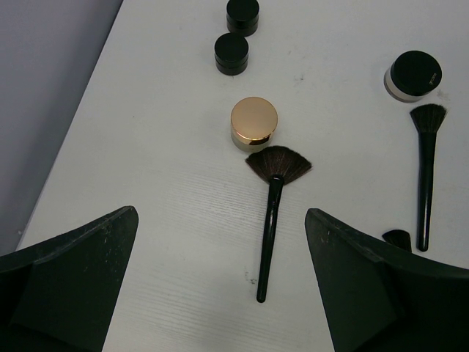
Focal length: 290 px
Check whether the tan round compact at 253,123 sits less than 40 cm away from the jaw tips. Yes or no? yes
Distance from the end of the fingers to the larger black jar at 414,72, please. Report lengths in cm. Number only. 35.8
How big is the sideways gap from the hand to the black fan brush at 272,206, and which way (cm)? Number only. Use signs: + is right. 5.4
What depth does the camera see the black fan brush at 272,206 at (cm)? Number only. 34.3
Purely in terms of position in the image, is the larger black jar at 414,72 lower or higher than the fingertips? higher
